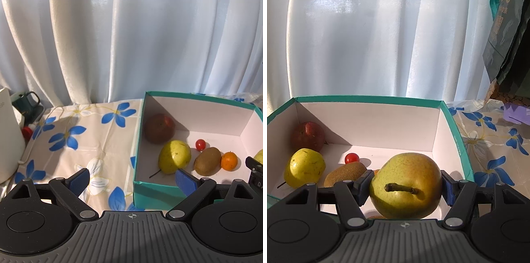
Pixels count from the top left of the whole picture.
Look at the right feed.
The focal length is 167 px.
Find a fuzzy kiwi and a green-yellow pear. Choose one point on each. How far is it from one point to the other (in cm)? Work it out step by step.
Fuzzy kiwi: pixel (345, 173), depth ≈ 21.8 cm
Green-yellow pear: pixel (406, 184), depth ≈ 9.9 cm
Offset in the image plane ≈ 8.7 cm
Depth offset = 21.8 - 9.9 = 11.9 cm
Total distance = √(offset in the image plane² + depth offset²) = √(8.7² + 11.9²) = 14.7 cm
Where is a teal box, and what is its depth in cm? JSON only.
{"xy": [459, 139], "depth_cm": 18.2}
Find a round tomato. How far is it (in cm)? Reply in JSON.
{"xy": [351, 158], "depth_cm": 26.7}
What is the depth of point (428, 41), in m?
0.388
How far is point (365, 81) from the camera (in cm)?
43.7
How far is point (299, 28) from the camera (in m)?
0.281
